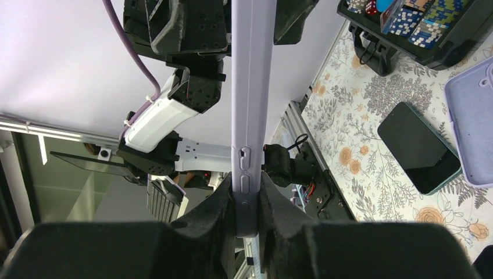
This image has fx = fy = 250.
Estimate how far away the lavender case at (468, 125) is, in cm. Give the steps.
Real span ≈ 14.9 cm
Endpoints: (468, 69), (468, 183)
Span in pixels = 183 - 69 = 114 px
Depth = focal length × real span / span in pixels = 250 × 14.9 / 114 = 32.7 cm
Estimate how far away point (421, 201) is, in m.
0.36
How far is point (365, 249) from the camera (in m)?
0.03
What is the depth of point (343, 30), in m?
0.63
